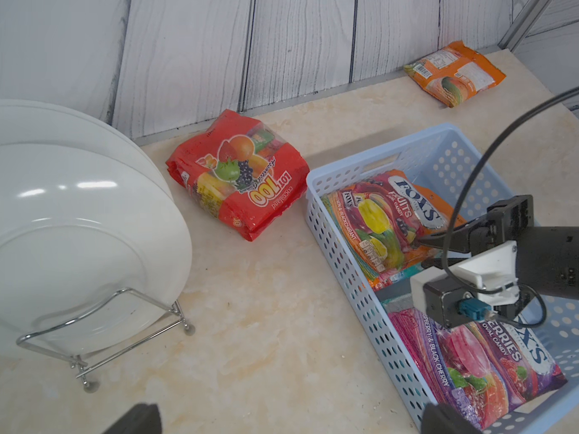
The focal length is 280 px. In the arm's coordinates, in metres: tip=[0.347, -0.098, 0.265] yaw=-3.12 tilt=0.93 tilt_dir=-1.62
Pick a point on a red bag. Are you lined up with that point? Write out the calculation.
Red bag: at (240, 171)
Where the gripper would land, going straight down: (261, 402)
Gap right in the picture ≈ -0.037 m
Gap up in the picture ≈ 0.261 m
Picture right, in the arm's axes = (cos(yaw), sin(yaw)) = (cos(-3.12), sin(-3.12)) = (-1.000, -0.022)
Picture up, in the arm's axes = (-sin(yaw), cos(yaw)) = (0.022, -1.000)
Move = gap right * picture right + gap up * picture up = -0.037 * (-1.000, -0.022) + 0.261 * (0.022, -1.000) = (0.043, -0.260) m
Goal = tip + move = (0.347, -0.098) + (0.043, -0.260) = (0.390, -0.358) m
Distance to move = sqrt(0.043^2 + (-0.260)^2) = 0.264 m
Lined up (within 0.02 m)? 0.264 >= 0.02, so no
